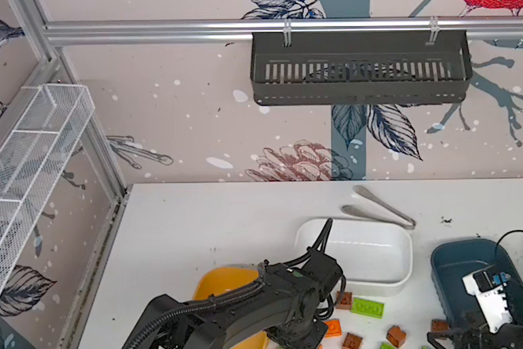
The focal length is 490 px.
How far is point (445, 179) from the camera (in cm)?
127.4
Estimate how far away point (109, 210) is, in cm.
127.4
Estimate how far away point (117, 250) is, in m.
1.133
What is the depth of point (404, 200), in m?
1.218
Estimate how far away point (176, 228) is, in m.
1.169
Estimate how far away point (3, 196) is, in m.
0.801
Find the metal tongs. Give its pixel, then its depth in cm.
(374, 207), 121.4 cm
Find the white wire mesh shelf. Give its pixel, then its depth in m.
(4, 191), 0.806 m
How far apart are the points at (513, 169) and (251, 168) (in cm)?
67.3
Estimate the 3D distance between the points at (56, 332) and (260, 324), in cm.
62.1
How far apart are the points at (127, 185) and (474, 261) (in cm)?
88.9
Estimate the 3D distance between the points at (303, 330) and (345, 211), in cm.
44.8
